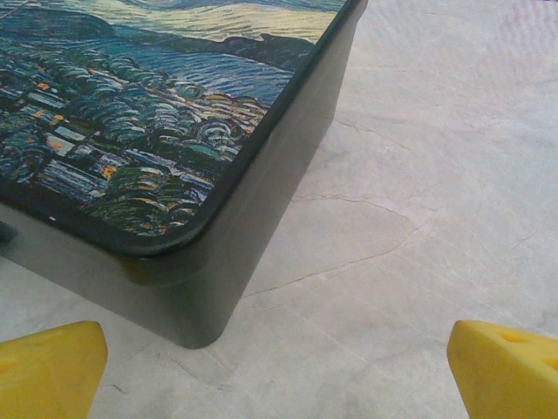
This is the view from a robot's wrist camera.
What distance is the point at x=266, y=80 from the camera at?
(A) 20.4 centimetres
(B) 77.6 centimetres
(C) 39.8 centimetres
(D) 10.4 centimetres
D
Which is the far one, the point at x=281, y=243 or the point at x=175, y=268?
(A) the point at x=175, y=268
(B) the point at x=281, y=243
B
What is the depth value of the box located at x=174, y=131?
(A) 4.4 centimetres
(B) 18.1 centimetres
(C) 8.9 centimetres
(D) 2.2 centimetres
C
